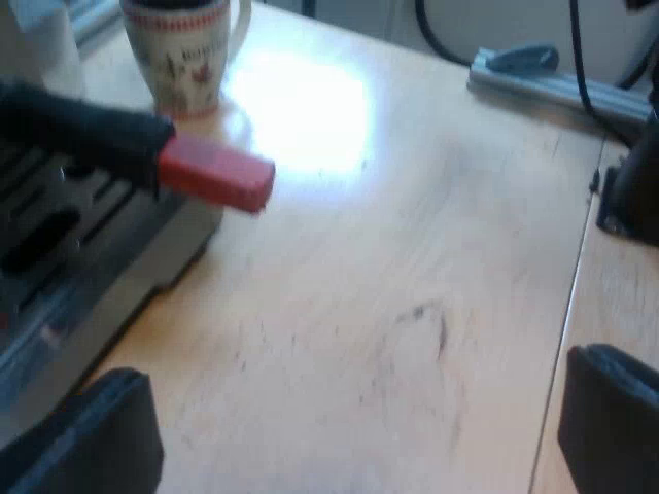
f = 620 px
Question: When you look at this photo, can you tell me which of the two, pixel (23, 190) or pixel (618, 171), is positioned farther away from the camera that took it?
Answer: pixel (618, 171)

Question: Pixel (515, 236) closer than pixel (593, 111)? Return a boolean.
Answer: true

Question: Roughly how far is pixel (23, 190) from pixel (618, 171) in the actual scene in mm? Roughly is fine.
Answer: ~449 mm

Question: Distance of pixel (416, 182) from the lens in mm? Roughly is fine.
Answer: ~504 mm

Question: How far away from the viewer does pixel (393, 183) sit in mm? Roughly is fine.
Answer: ~501 mm

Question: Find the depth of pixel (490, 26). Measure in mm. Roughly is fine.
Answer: ~1248 mm

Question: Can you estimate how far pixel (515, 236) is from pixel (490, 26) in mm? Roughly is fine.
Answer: ~912 mm

